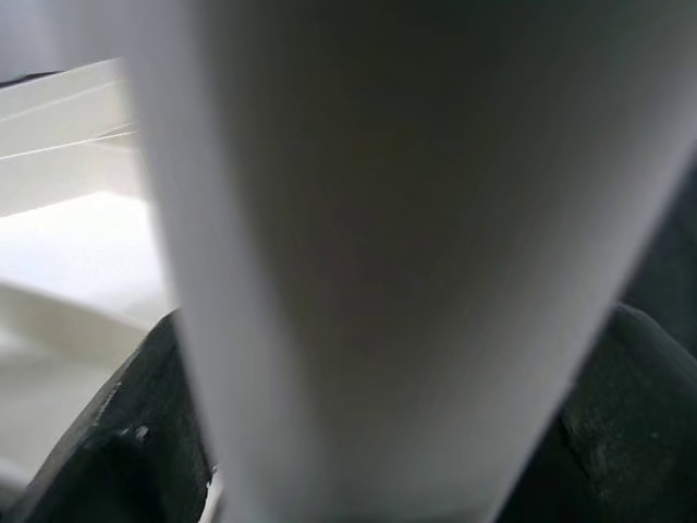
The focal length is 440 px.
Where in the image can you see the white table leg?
(370,263)

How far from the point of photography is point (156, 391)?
0.208 ft

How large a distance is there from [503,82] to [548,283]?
2.6 cm

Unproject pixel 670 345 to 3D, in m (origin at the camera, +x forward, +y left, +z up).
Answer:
(0.065, -0.048, -0.013)

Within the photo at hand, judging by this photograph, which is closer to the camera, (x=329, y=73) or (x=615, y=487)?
(x=329, y=73)

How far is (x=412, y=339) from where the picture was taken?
54mm

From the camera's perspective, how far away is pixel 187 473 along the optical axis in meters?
0.067

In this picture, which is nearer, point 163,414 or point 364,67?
point 364,67

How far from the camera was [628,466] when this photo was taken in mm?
65

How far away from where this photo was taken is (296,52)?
0.149 ft

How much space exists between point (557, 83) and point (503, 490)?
0.195ft

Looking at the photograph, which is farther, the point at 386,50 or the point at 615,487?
the point at 615,487

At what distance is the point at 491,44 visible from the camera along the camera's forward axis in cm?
4.1

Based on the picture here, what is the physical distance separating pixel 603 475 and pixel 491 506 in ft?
0.059

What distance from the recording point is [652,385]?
62mm

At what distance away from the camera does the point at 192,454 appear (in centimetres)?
6.8

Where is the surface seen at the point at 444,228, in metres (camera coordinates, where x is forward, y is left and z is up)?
(0.048, -0.010, 0.003)

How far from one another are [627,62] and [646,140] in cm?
2.0
